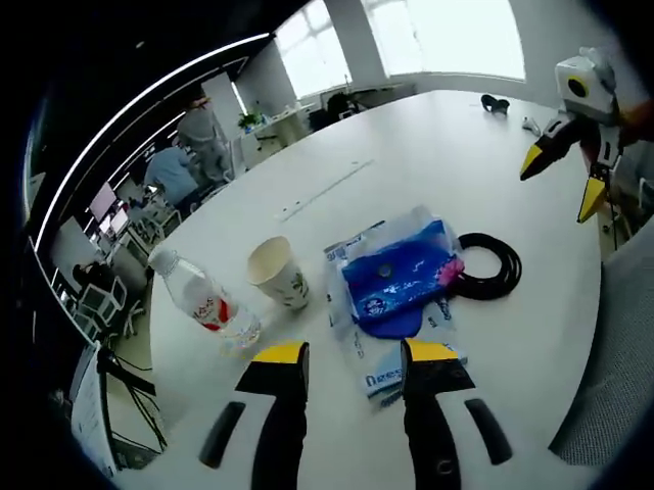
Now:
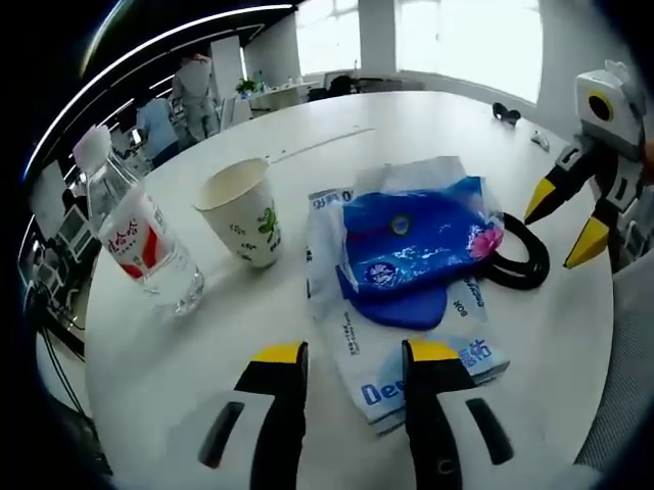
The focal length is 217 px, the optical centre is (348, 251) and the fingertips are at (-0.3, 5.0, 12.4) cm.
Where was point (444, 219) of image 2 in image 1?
[417, 259]
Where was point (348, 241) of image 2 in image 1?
[350, 288]
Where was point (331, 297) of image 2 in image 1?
[346, 324]
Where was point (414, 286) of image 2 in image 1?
[397, 311]
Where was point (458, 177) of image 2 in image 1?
[426, 223]
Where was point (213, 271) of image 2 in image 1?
[264, 314]
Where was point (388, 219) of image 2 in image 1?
[375, 269]
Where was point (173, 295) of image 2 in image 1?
[237, 335]
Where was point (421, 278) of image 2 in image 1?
[401, 306]
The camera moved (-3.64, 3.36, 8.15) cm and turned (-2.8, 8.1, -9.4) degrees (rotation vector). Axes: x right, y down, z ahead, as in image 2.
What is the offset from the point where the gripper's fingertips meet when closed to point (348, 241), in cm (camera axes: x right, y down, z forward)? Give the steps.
Same point in image 1: (350, 288)
Lens distortion: small
With the camera's turn undone = (350, 288) rotated by (2.8, -8.1, 9.4) degrees = (314, 275)
Parallax in x = 314 - 348 = -34 px
Pixels from centre = 314 - 348 = -34 px
Depth = (focal length · move right - pixels from centre · move ahead) / parallax = (217 · (-3.64) - (-34) · 8.15) / (-34) = (-789.88 - (-277.1)) / (-34) = -512.78 / (-34) = 15.1 cm
Right of the camera = (x - centre x) · depth / focal length = (348 - 348) · 15.1 / 217 = 0.0 cm
Down from the camera = (y - centre y) · depth / focal length = (241 - 251) · 15.1 / 217 = -0.7 cm
From the fingertips = (right, down, depth) - fingertips = (0.0, -0.7, 15.1) - (-0.3, 5.0, 12.4) = (0.3, -5.7, 2.7) cm
Is that point where the fingertips would close? no
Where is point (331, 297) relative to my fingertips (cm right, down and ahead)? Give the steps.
Same point in image 1: (346, 324)
Lens distortion: small
With the camera's turn undone = (346, 324) rotated by (2.8, -8.1, 9.4) degrees = (304, 310)
Parallax in x = 304 - 331 = -27 px
Pixels from centre = 304 - 348 = -44 px
Depth = (focal length · move right - pixels from centre · move ahead) / parallax = (217 · (-3.64) - (-44) · 8.15) / (-27) = (-789.88 - (-358.6)) / (-27) = -431.28 / (-27) = 16.0 cm
Right of the camera = (x - centre x) · depth / focal length = (331 - 348) · 16.0 / 217 = -1.3 cm
Down from the camera = (y - centre y) · depth / focal length = (297 - 251) · 16.0 / 217 = 3.4 cm
From the fingertips = (right, down, depth) - fingertips = (-1.3, 3.4, 16.0) - (-0.3, 5.0, 12.4) = (-1.0, -1.6, 3.6) cm
Is that point where the fingertips would close? no
